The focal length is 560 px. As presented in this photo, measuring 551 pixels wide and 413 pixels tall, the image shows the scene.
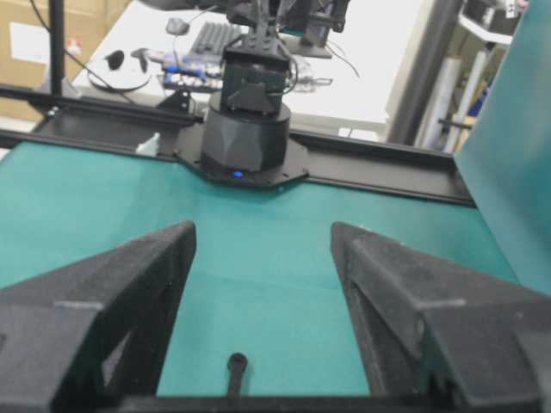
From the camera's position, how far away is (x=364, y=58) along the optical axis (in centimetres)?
280.3

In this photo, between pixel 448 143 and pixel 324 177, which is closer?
pixel 324 177

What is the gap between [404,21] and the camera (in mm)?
2774

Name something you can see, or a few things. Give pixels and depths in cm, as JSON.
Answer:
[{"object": "keyboard", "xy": [211, 37], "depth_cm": 161.9}]

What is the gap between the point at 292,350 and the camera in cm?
54.4

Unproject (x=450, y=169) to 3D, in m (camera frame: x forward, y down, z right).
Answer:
(1.006, -0.078, 0.324)

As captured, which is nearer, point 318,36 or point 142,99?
point 142,99

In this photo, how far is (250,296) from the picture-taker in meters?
0.602

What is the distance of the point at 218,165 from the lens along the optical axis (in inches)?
32.02

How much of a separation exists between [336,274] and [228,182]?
0.217 m

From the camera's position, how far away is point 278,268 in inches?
25.73

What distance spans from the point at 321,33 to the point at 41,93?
97.4 centimetres

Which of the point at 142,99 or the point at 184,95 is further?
the point at 142,99

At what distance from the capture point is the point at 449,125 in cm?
280.3

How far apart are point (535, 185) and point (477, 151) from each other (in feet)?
0.678

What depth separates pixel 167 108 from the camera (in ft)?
3.302

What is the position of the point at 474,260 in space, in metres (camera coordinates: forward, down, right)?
(0.752, 0.064, 0.275)

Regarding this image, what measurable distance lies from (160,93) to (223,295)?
74.5cm
